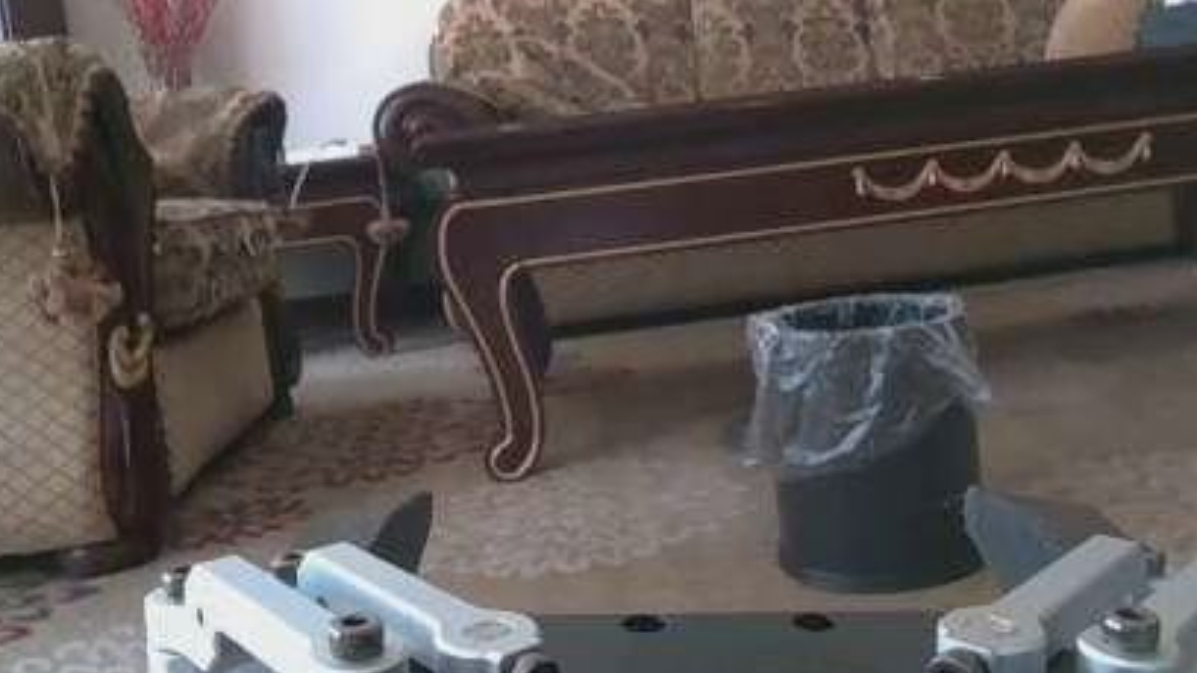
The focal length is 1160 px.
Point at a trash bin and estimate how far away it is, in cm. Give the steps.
Pixel: (869, 386)
Endpoints: (748, 442), (974, 442)
Apparent size = 974 − 748 = 226 px
True size ≈ 22.4 cm
Depth = focal length × true size ÷ apparent size = 1160 × 22.4 ÷ 226 = 115.0 cm
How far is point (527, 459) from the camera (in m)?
1.69
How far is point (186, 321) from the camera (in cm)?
167.7
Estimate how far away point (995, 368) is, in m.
1.99
